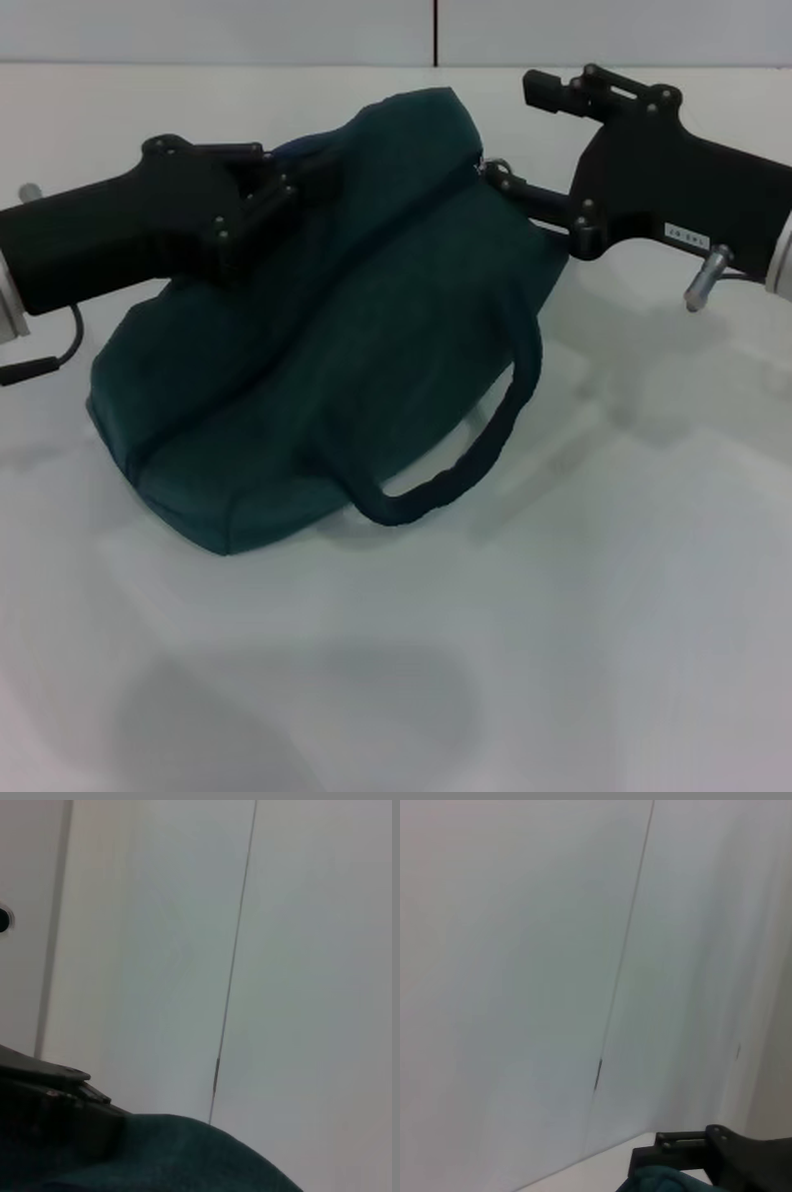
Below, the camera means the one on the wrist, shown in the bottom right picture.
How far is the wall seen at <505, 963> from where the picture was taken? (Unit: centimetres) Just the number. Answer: 46.8
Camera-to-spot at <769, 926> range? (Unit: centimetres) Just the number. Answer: 133.4
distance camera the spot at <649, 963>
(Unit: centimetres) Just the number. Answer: 74.4
